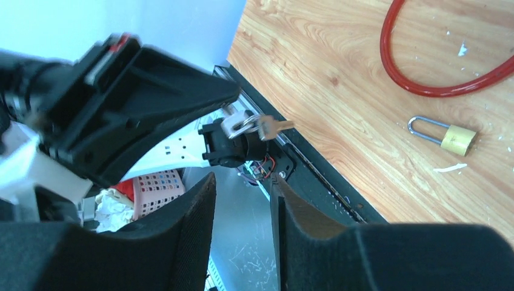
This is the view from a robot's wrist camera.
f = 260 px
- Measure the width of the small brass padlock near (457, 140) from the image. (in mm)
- Around 25 millimetres, I'd say.
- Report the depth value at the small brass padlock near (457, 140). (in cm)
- 29.1 centimetres from the camera.
